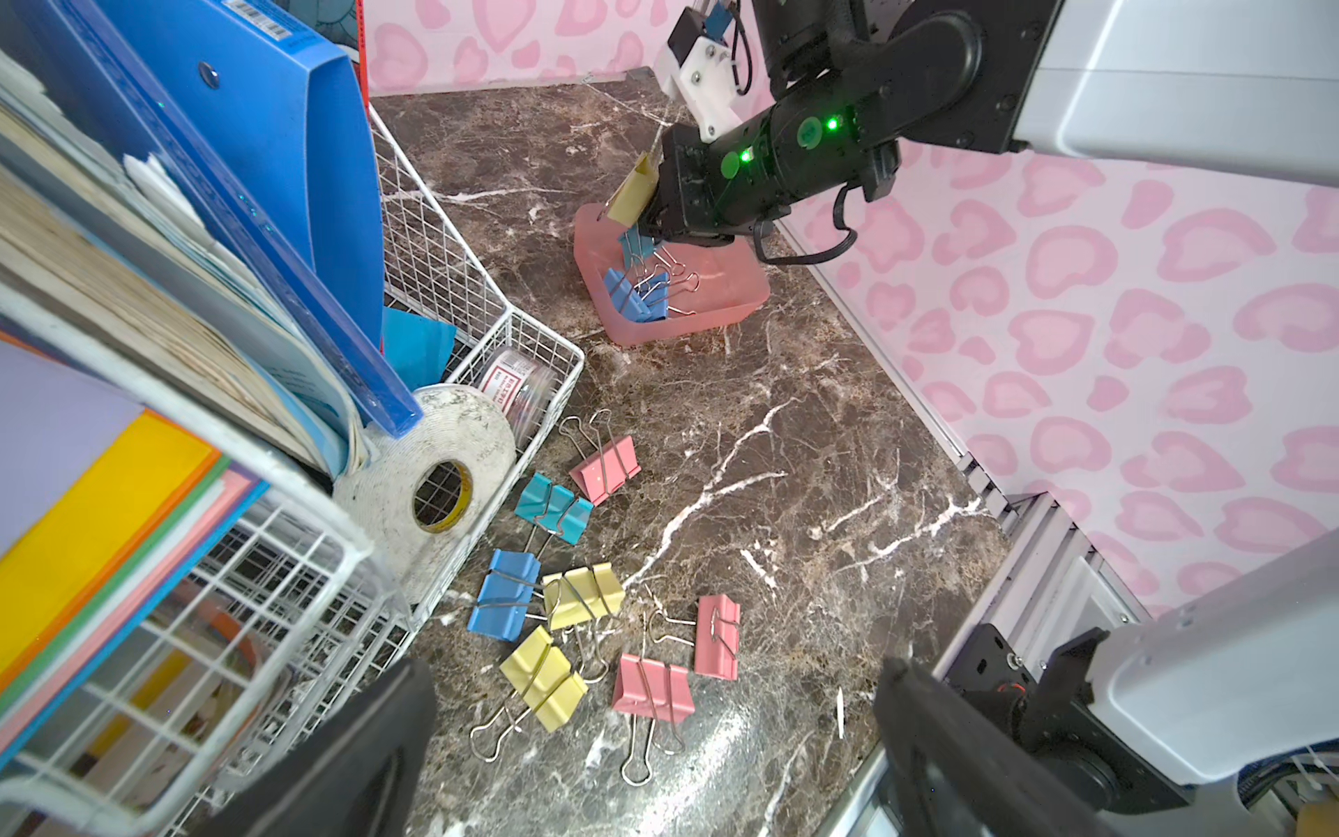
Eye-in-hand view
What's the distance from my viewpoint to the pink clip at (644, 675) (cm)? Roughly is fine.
The depth is 32 cm.
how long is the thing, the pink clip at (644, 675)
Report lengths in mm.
I'd say 54 mm.
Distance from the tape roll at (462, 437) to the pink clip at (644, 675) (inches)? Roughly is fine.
Roughly 7 in.
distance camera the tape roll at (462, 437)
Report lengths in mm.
It's about 282 mm away.
